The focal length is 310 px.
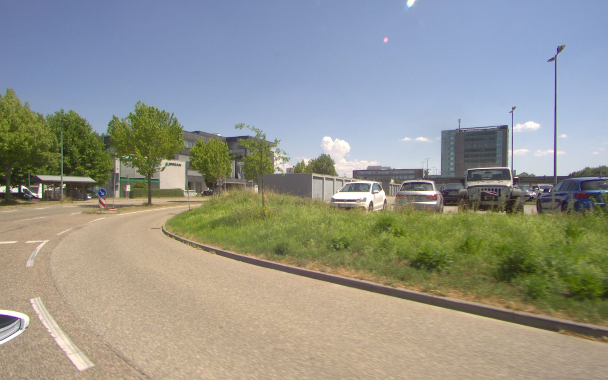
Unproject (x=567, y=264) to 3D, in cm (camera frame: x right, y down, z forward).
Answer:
(406, 102, 479)

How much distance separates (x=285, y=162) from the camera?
1250 centimetres

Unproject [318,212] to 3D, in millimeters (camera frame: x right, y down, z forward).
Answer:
(535, 603, 12013)

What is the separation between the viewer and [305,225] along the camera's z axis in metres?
10.1

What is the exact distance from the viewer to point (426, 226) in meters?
8.61

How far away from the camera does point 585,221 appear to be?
760 cm

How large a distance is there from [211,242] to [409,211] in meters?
6.58

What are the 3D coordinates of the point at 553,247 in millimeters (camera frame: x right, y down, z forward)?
(4747, 942, 5932)

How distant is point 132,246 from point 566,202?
14032 millimetres

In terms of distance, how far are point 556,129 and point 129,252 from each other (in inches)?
1048

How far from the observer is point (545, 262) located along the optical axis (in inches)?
197

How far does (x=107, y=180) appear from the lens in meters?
42.2

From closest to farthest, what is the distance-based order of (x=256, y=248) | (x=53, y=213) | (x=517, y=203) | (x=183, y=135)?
(x=256, y=248)
(x=517, y=203)
(x=53, y=213)
(x=183, y=135)

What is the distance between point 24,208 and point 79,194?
1608 cm

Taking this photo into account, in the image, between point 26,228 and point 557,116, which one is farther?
point 557,116

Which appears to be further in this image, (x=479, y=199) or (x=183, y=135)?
(x=183, y=135)

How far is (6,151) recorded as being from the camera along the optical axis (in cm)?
2495

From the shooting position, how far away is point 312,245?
25.4 ft

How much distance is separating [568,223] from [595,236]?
1178 millimetres

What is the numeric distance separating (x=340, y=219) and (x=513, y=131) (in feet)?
119

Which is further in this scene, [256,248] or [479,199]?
[479,199]

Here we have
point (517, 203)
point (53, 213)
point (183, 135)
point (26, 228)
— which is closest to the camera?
point (517, 203)

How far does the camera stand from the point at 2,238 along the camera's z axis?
418 inches
